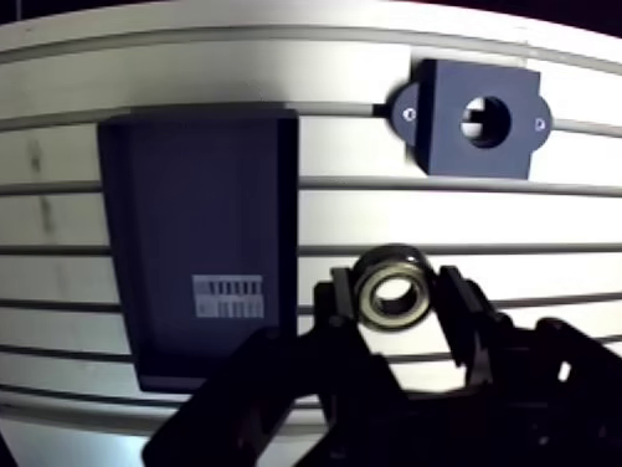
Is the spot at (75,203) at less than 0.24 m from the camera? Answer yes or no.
No.
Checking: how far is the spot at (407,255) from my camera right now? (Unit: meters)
0.172 m.
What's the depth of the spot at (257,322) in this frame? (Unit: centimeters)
35.2 cm.
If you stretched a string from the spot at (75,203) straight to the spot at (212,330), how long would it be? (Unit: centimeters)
14.1 cm.
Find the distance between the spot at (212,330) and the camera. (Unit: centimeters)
35.3 cm.
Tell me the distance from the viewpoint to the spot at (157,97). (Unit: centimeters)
29.1 cm.
